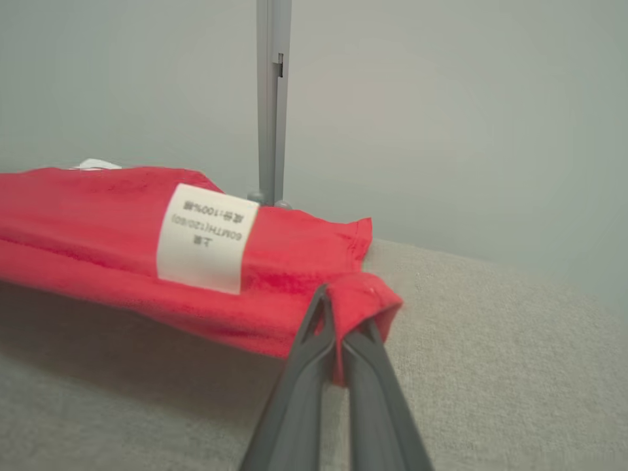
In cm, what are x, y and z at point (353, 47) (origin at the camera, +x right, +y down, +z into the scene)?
(6.1, -28.8, 51.2)

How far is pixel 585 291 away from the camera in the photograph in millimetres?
314

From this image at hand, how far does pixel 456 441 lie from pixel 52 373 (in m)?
0.22

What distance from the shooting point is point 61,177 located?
211 mm

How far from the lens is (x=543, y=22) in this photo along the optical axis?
43.0 centimetres

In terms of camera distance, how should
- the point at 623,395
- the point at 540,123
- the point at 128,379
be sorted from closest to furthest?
1. the point at 128,379
2. the point at 623,395
3. the point at 540,123

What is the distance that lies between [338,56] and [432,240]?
0.36 m

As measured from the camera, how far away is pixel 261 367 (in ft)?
0.60

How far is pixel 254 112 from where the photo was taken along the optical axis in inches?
24.26

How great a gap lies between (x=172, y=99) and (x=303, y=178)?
28.8cm

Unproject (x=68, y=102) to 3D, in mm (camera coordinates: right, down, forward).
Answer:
(-510, -276, 702)

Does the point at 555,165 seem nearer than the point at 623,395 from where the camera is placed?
No

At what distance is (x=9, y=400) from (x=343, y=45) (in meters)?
0.56

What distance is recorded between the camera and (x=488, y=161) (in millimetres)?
527

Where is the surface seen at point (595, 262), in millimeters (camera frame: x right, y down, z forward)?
(511, 48, 546)

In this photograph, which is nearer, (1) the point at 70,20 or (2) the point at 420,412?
(2) the point at 420,412

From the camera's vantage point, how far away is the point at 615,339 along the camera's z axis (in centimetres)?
25.0

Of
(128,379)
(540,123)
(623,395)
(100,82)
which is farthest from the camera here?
(100,82)

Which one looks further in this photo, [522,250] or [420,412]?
[522,250]

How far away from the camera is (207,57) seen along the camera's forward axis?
591 mm

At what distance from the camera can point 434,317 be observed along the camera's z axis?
243mm

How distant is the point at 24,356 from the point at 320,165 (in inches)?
20.16

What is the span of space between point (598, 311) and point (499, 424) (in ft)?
0.67
